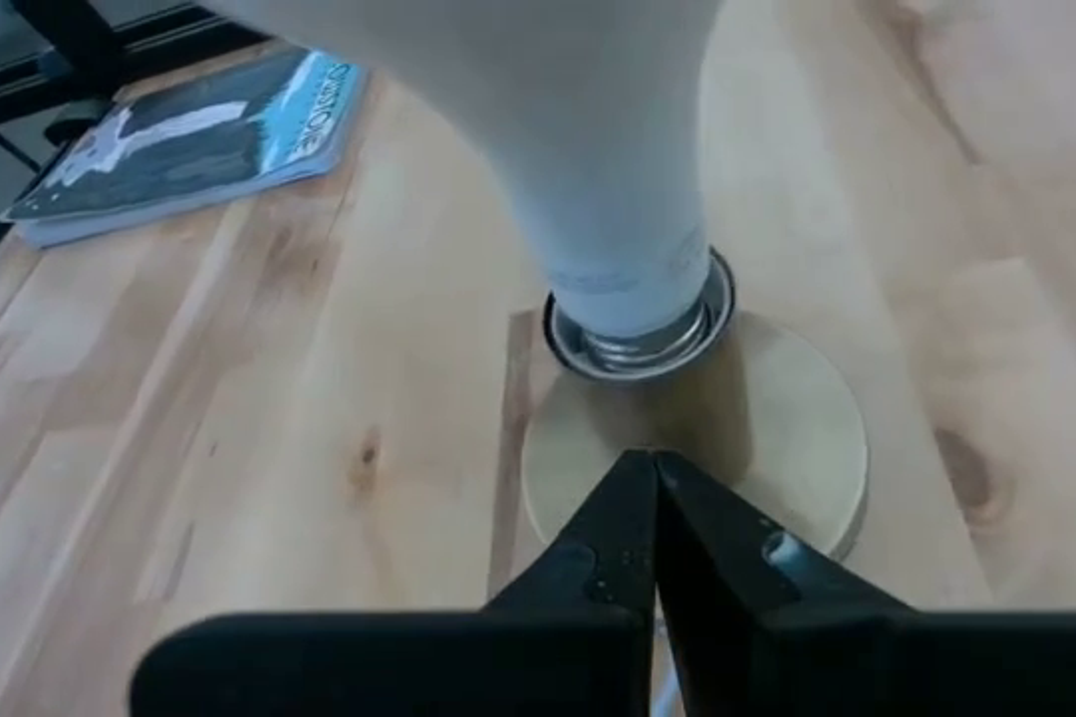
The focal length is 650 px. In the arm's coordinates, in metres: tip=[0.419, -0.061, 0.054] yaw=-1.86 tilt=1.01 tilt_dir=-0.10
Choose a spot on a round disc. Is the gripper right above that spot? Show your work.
Round disc: pixel (802, 486)
Going straight down, the gripper lands at: (716, 594)
Gap right in the picture ≈ 0.026 m
Gap up in the picture ≈ 0.016 m
Picture right, in the arm's axes = (cos(yaw), sin(yaw)) = (cos(-1.86), sin(-1.86)) = (-0.285, -0.958)
Picture up, in the arm's axes = (-sin(yaw), cos(yaw)) = (0.958, -0.285)
Move = gap right × picture right + gap up × picture up = 0.026 × (-0.285, -0.958) + 0.016 × (0.958, -0.285) = (0.008, -0.029) m
Goal = tip + move = (0.419, -0.061) + (0.008, -0.029) = (0.427, -0.090) m
Distance to move = √(0.008² + (-0.029)²) = 0.030 m
Lined up (within 0.02 m)? 0.030 ≥ 0.02, so no
